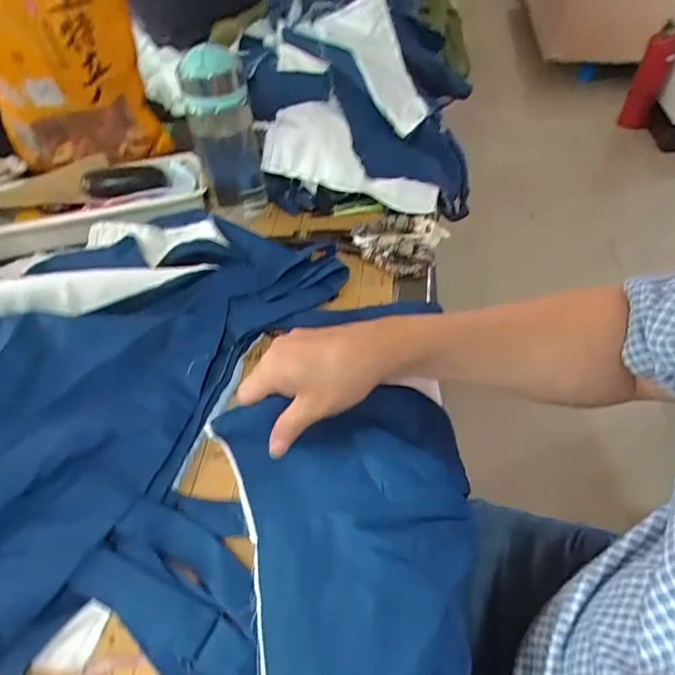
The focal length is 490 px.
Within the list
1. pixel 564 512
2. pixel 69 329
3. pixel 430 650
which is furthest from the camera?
pixel 564 512

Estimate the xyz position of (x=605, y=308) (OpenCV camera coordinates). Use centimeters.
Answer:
(19.4, -2.1, 35.8)

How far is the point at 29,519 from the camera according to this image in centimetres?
32.7

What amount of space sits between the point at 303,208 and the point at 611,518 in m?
0.981

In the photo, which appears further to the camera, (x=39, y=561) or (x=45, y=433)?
(x=45, y=433)

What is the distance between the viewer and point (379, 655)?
0.959 ft

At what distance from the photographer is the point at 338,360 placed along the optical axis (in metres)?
0.335

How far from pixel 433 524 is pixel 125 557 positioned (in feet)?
0.681

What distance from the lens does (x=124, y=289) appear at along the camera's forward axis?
44.3 centimetres

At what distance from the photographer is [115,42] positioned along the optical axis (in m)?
0.549

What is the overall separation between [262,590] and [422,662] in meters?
0.106

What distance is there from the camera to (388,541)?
327 millimetres

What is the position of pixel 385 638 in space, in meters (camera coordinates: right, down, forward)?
(0.029, 0.181, 0.297)

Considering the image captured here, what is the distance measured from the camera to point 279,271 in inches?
19.17

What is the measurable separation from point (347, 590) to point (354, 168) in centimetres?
40.6

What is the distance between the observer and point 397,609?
30.5cm

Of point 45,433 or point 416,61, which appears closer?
point 45,433

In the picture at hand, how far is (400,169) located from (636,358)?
332 millimetres

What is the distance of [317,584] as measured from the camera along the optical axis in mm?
313

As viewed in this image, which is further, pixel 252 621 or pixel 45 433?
pixel 45 433

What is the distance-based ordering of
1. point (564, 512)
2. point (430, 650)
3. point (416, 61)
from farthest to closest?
point (564, 512), point (416, 61), point (430, 650)

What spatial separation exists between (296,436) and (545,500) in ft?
3.117

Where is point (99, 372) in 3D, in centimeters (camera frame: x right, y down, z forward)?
(-18.5, 2.7, 38.3)
